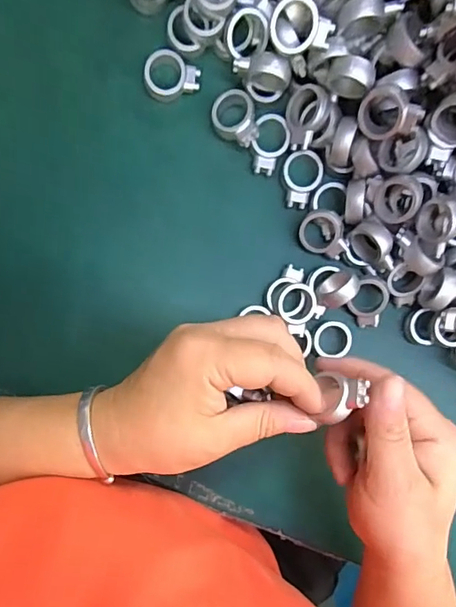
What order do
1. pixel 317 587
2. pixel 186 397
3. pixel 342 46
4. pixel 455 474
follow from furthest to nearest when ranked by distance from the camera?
pixel 317 587 > pixel 342 46 > pixel 455 474 > pixel 186 397

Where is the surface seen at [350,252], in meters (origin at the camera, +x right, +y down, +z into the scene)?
(0.078, -0.027, 0.331)

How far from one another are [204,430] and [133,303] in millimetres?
131

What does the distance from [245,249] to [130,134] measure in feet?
0.342

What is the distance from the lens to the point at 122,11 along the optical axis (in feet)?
1.103

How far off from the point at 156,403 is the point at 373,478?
11.8cm

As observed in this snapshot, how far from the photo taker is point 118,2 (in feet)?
1.103

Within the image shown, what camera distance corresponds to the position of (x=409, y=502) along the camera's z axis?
0.227m

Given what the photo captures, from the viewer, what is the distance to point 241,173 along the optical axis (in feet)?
1.108

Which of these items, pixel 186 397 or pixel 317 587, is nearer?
pixel 186 397

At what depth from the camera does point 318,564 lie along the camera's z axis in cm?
43.4

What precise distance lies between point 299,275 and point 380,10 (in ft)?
0.461

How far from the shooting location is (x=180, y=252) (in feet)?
1.091

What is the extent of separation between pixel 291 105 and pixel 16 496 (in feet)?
0.916

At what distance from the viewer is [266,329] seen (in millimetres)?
233

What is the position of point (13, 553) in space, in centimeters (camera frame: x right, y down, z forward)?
(-8.5, 9.9, 16.3)

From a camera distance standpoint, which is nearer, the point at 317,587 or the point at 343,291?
the point at 343,291

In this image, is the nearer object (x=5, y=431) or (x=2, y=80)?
(x=5, y=431)

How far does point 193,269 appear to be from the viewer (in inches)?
13.11

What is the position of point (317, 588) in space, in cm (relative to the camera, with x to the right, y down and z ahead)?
(8.7, 27.4, 40.9)

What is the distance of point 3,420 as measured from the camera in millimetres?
229

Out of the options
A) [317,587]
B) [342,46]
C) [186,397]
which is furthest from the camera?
[317,587]
